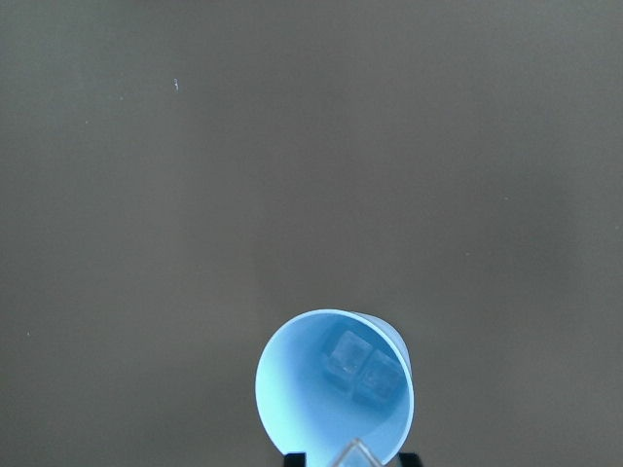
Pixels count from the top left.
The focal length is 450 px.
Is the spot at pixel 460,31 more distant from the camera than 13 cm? yes
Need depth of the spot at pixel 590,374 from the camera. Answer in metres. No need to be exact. That's 0.25 m.
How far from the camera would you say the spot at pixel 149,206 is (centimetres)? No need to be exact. I'd say 35 cm.
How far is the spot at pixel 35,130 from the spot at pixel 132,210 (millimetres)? Close to 128 mm.
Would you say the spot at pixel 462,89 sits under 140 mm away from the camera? no
